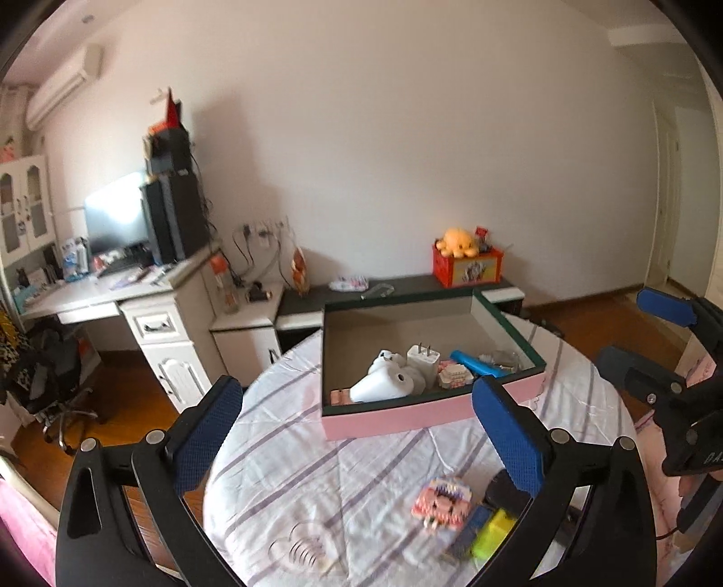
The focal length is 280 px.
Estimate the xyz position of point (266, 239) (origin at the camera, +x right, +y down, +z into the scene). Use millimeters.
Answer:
(-435, -283, 1304)

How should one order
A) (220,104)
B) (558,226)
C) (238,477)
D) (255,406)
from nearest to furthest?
(238,477) → (255,406) → (220,104) → (558,226)

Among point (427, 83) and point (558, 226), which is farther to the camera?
point (558, 226)

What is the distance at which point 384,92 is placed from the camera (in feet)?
3.501

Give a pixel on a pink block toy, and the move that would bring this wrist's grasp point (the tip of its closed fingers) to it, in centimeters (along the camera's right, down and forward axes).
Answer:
(440, 500), offset (7.6, 14.5, 5.8)

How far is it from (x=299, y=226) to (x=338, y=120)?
0.554m

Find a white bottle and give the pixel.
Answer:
[382, 386]

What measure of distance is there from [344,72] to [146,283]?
4.124 ft

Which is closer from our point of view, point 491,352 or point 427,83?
point 491,352

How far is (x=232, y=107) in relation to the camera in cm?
101.4

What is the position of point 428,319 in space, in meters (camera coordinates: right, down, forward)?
(0.134, 0.040, 0.495)

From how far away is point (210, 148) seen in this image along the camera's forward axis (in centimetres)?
108.5

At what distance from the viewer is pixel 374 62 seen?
99.1cm

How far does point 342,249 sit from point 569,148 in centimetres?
164.1

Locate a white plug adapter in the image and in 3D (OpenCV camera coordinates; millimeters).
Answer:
(422, 360), at (83, 77, 328)

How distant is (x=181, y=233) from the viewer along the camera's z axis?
951 millimetres

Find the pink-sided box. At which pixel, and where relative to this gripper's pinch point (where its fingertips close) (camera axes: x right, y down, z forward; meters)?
[429, 413], offset (0.083, 0.094, 0.152)

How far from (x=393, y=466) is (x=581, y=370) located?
32.5 centimetres

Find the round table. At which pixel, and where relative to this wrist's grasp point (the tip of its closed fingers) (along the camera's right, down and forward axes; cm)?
(352, 487), offset (-0.2, 15.5, 10.0)

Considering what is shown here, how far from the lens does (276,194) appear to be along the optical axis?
48.37 inches

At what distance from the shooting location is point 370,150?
3.897 feet

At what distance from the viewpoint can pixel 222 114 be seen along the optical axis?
3.350 ft
